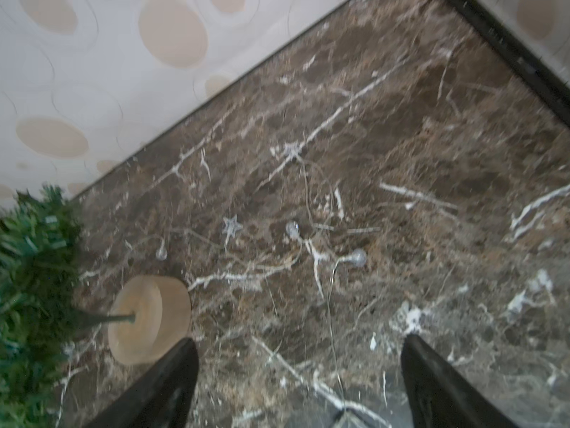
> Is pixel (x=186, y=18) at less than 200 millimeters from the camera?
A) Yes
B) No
B) No
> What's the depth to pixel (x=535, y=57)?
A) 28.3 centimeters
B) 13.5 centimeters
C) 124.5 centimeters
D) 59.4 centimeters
A) 28.3 centimeters
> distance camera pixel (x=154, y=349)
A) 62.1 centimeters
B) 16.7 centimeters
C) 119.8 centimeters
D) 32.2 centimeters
D) 32.2 centimeters
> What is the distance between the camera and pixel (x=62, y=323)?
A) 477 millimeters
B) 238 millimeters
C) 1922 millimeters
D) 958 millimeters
B) 238 millimeters
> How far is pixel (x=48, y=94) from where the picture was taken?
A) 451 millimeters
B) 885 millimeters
A) 451 millimeters
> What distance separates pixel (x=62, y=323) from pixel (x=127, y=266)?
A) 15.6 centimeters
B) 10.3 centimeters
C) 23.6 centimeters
C) 23.6 centimeters
